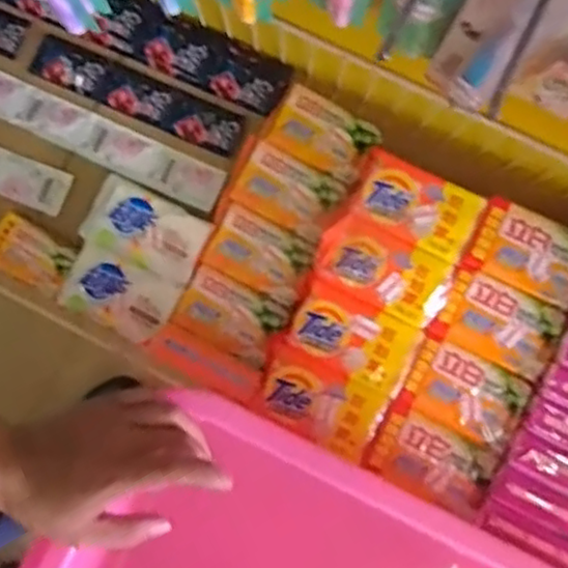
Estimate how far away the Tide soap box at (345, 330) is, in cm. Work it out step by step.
Endpoints: (296, 309), (411, 366)
True size ≈ 12.1 cm
Apparent size = sqrt((411 - 296)^2 + (366 - 309)^2) = 128 px
Focal length ≈ 690 px
Depth = focal length * true size / apparent size = 690 * 12.1 / 128 = 65.2 cm
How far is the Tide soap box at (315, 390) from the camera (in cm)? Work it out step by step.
Endpoints: (263, 377), (382, 419)
True size ≈ 11.9 cm
Apparent size = sqrt((382 - 263)^2 + (419 - 377)^2) = 126 px
Depth = focal length * true size / apparent size = 690 * 11.9 / 126 = 65.2 cm
